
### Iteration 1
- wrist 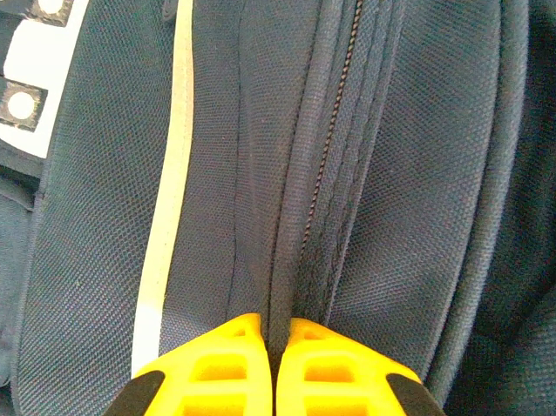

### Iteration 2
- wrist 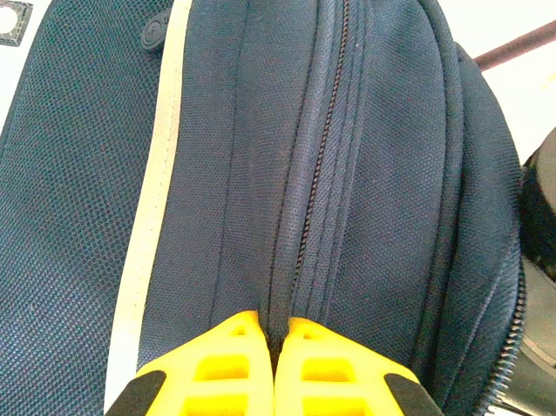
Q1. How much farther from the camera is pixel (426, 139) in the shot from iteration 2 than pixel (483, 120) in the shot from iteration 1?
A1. 27 mm.

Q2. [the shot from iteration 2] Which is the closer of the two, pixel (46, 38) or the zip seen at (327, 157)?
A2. The zip seen at (327, 157).

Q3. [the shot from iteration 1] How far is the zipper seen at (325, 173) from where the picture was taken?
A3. 72 mm.

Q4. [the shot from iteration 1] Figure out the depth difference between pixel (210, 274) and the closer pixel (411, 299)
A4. 34 mm.

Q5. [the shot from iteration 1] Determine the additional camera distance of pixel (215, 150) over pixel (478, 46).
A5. 38 mm.

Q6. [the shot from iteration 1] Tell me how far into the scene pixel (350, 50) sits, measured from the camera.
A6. 70 mm.

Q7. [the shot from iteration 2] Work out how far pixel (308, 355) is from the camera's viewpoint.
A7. 71 mm.

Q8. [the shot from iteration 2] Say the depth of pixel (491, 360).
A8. 85 mm.

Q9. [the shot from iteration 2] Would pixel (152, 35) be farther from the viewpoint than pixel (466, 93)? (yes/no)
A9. Yes.

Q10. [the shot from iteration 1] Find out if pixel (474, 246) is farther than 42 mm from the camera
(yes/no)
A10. Yes.

